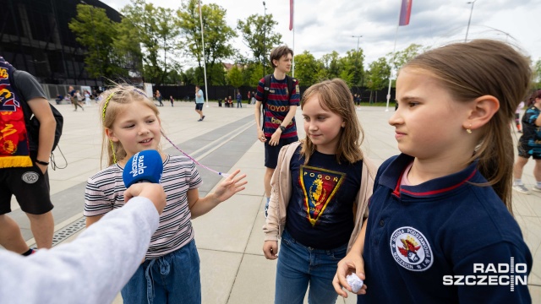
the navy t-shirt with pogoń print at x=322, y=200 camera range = 1.009m.
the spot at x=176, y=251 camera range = 0.981m.
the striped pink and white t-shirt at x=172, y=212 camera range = 0.970m.
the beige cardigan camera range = 1.073m.
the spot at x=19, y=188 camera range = 1.329m.
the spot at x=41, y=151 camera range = 1.376m.
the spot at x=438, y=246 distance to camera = 0.612m.
